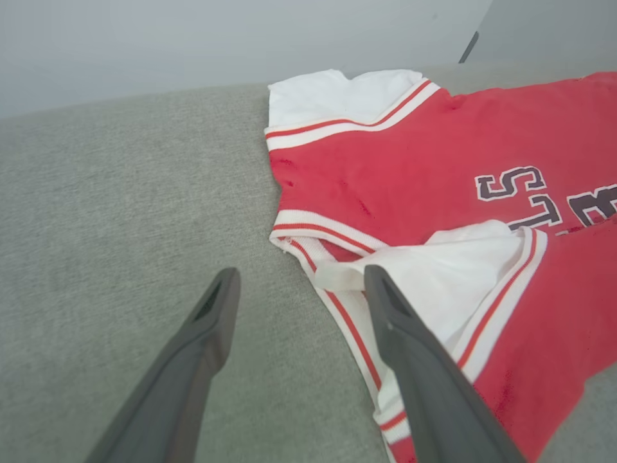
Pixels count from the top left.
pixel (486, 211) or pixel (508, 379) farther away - pixel (486, 211)
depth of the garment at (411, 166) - 242 millimetres
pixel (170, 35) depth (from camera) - 361 millimetres
